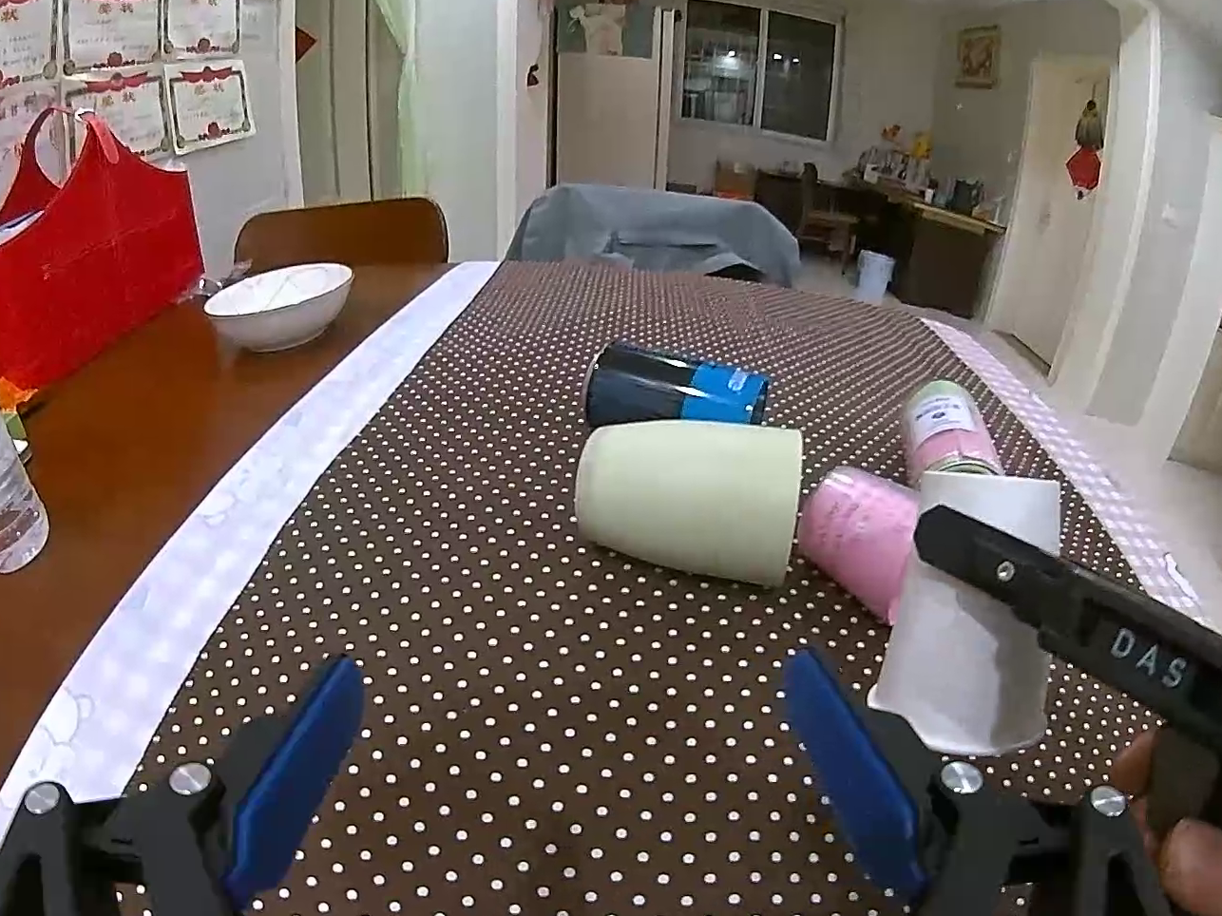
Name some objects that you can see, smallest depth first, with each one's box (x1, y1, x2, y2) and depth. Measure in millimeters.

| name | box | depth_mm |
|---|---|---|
| pink cup | [798, 467, 919, 625] | 261 |
| pink can | [903, 380, 1003, 487] | 318 |
| black blue can | [585, 342, 771, 429] | 356 |
| white bowl | [204, 263, 353, 353] | 490 |
| brown wooden chair | [235, 198, 449, 273] | 891 |
| white trash bin | [857, 250, 895, 303] | 3300 |
| brown wooden chair | [796, 162, 859, 261] | 3884 |

